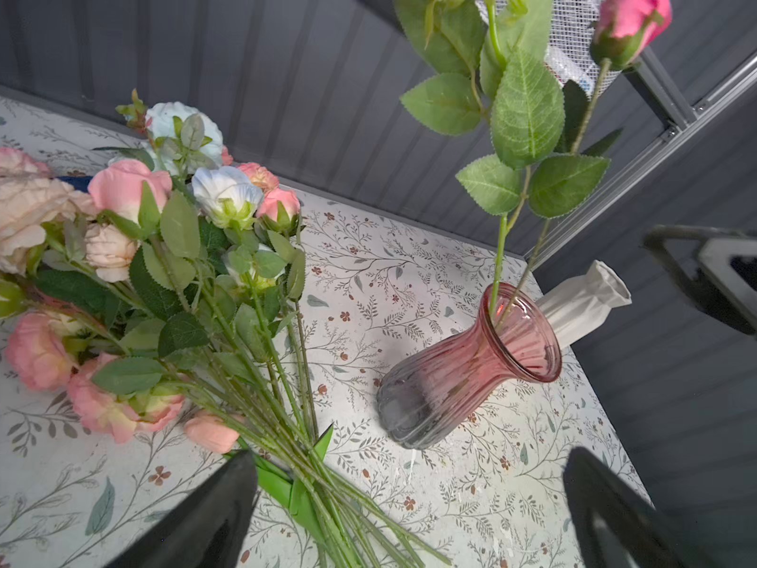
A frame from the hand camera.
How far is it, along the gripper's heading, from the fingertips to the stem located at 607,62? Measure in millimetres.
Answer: 248 millimetres
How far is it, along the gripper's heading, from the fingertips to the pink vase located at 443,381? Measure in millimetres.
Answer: 195 millimetres
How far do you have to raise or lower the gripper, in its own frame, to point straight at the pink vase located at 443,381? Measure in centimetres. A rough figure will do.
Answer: down 15 centimetres
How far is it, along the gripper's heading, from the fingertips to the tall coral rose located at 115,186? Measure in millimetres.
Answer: 199 millimetres
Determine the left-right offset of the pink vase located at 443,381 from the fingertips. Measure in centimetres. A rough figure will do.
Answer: right 4 centimetres
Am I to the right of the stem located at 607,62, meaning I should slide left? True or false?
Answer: false
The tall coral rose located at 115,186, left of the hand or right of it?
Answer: left
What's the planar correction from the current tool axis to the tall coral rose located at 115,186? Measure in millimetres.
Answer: left 231 millimetres, then up 40 millimetres
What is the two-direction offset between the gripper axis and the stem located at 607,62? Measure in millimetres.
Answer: right 166 millimetres, then up 123 millimetres
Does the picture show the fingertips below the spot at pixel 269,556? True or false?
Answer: false
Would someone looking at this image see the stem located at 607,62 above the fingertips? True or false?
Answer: true
